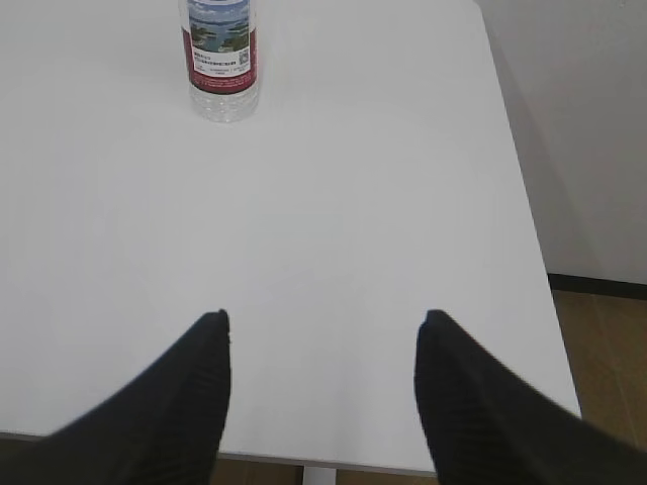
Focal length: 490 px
Q: What's the z-distance of the point at (468, 49) from the camera?
A: 23.6 inches
Q: Depth to the point at (327, 247), please.
A: 15.9 inches
Q: Depth of the point at (444, 72) from the viewer?
A: 22.2 inches
Q: the camera and the point at (373, 107) less than 30 inches apart?
A: yes
Q: By what amount is the point at (625, 172) deeper than the point at (516, 50)?
A: 7.4 inches
Q: please estimate depth for the point at (354, 369)
A: 13.6 inches
